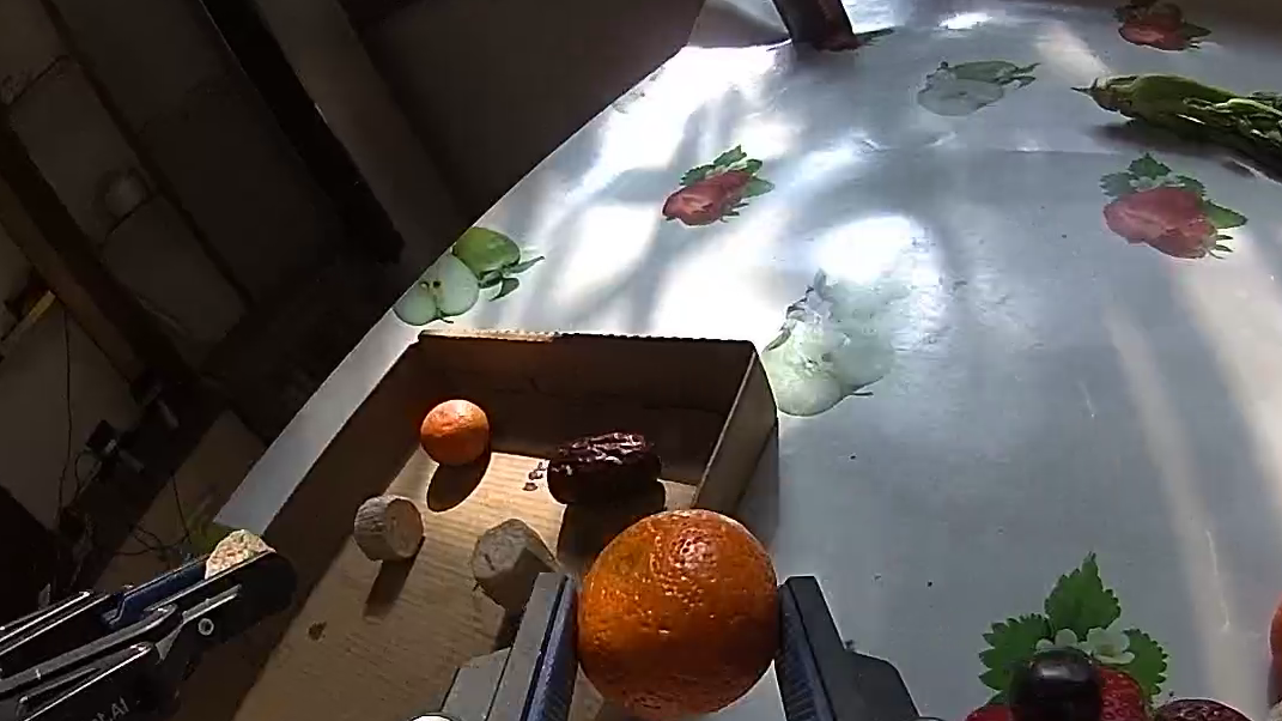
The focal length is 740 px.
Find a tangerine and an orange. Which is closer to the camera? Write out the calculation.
Tangerine: pixel (456, 426), depth ≈ 33.0 cm
Orange: pixel (676, 600), depth ≈ 10.4 cm
Compare the depths: 10.4 < 33.0
Closer to the camera: orange
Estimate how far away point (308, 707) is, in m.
0.270
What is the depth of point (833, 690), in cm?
8.5
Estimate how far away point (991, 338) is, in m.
0.278
